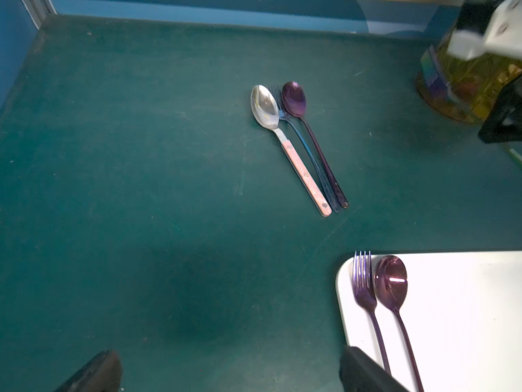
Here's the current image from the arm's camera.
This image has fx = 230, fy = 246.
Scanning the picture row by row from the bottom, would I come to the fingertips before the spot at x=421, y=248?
Yes.
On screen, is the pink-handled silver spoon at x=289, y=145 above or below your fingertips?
Above.
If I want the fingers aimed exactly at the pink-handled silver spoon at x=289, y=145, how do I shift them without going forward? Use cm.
8.1 cm to the right, 2.9 cm up.
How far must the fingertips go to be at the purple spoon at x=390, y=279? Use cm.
22.5 cm.
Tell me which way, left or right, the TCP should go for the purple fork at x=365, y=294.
Right.
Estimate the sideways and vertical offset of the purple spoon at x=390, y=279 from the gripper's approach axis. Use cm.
17.0 cm to the right, 7.6 cm down.
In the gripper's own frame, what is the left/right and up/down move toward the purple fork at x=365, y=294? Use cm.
14.5 cm to the right, 9.2 cm down.
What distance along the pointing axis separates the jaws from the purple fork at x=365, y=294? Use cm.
12.3 cm.
